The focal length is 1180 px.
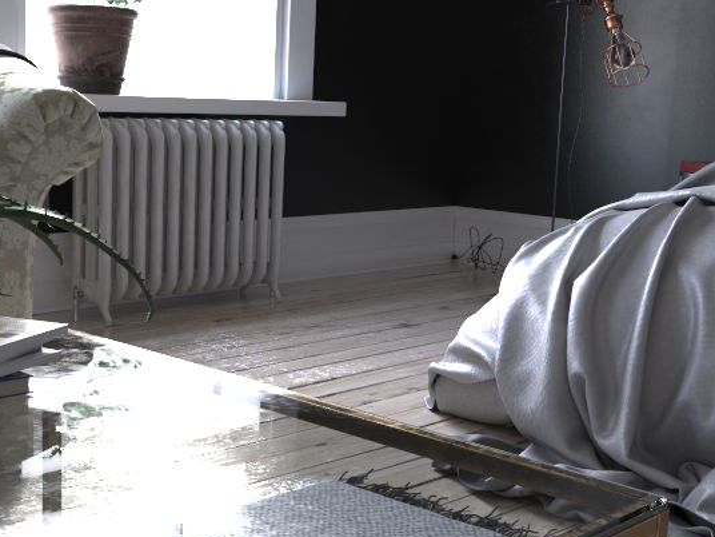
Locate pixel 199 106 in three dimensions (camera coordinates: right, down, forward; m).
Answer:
(-0.68, -0.69, 5.05)

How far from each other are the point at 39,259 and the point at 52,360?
11.5 ft

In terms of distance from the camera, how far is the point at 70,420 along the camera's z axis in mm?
1368

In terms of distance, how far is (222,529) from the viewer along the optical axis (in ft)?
3.45

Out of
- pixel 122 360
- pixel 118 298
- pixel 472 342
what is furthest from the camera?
pixel 118 298

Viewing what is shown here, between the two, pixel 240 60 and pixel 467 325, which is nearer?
pixel 467 325

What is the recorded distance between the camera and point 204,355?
4.25 metres

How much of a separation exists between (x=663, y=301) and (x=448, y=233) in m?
3.87

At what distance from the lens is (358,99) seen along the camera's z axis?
6.25 metres

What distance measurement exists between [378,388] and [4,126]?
1.60 meters

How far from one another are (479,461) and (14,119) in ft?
6.28

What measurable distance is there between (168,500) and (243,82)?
16.1 feet

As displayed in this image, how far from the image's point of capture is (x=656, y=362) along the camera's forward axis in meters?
3.05

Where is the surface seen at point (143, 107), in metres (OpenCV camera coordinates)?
(-0.88, -0.66, 4.83)

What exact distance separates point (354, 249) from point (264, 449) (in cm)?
505

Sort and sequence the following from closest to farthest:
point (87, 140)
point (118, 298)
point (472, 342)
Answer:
point (87, 140) < point (472, 342) < point (118, 298)

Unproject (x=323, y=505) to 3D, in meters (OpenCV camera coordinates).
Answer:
(-0.03, 0.23, 1.13)

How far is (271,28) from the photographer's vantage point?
5602mm

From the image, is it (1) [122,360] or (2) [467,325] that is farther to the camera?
(2) [467,325]

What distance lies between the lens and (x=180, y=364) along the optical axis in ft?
5.49

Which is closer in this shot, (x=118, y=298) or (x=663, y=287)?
(x=663, y=287)

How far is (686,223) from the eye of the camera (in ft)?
10.8

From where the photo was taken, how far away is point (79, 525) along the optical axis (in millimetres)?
1044
